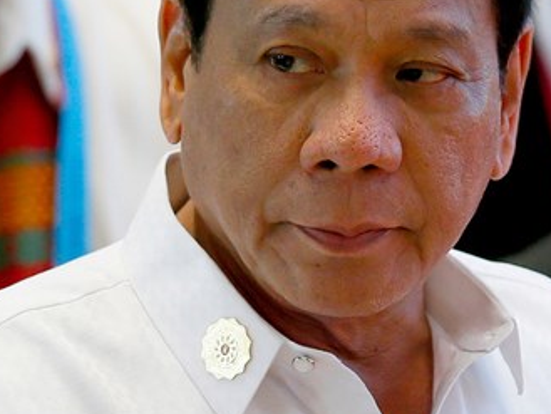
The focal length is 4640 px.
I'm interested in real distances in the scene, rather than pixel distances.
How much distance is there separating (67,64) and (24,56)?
0.24 feet

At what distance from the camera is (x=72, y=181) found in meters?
6.90

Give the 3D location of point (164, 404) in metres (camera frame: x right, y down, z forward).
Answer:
(-0.10, 0.18, 4.33)

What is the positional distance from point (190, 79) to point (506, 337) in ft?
1.55

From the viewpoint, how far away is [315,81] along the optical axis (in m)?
4.25

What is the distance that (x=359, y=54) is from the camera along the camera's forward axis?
4.23m

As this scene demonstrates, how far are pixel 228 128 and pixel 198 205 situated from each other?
0.76 feet

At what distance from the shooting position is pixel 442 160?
4.35 meters

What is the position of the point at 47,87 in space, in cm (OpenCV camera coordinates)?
(-35, -18, 713)

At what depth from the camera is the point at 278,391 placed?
4.42 m

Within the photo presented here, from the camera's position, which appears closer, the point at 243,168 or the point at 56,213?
the point at 243,168

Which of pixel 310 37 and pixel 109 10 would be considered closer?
pixel 310 37

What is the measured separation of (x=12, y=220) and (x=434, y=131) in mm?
2604

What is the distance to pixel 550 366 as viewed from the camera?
4.90 m

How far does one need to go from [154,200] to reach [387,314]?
0.86 feet

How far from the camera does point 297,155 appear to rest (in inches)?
167

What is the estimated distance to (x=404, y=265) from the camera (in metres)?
4.36

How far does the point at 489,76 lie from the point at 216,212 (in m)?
0.29

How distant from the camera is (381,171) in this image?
4242 millimetres

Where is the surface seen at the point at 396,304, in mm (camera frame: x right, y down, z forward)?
(121, 98, 4664)
